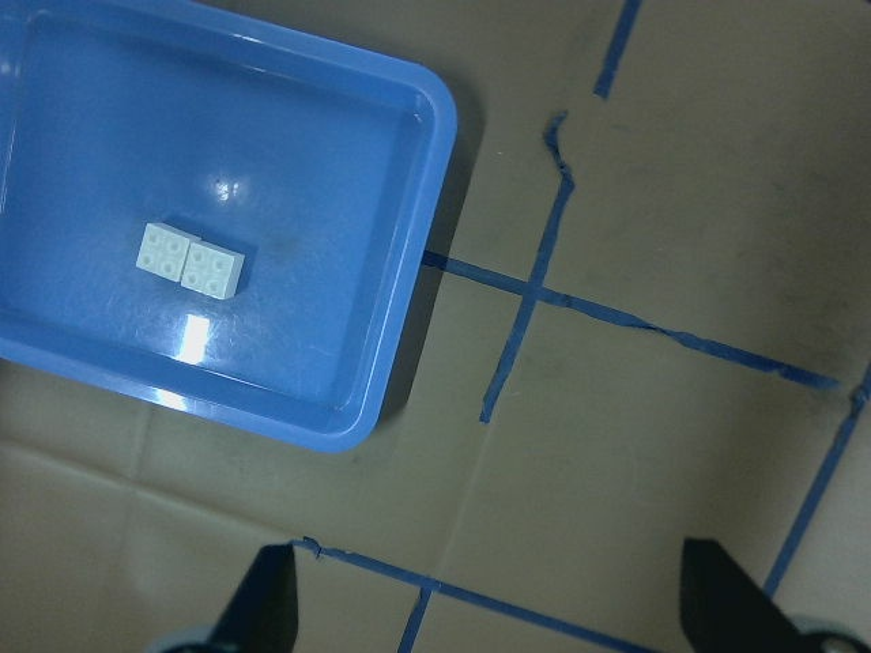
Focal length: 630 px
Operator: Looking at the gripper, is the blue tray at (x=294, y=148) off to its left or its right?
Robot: Aligning the TCP with the blue tray at (x=294, y=148) requires a shift to the left.
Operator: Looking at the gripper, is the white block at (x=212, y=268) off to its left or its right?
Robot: Aligning the TCP with the white block at (x=212, y=268) requires a shift to the left.
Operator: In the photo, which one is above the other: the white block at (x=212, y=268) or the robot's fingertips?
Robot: The white block at (x=212, y=268) appears above the robot's fingertips in the photo.
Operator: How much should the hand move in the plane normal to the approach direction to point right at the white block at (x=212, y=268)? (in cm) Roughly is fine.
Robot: The sideways and vertical offset from the gripper's axis to the white block at (x=212, y=268) is 17 centimeters left and 7 centimeters up.
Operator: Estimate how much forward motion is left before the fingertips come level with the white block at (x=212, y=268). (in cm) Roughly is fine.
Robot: In the pointing direction, the distance still to close between the jaws and the white block at (x=212, y=268) is 29 centimeters.
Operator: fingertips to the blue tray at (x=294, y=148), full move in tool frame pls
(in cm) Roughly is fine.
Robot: The fingertips will meet the blue tray at (x=294, y=148) after a gripper-frame move of 11 centimeters left, 15 centimeters up and 30 centimeters forward.
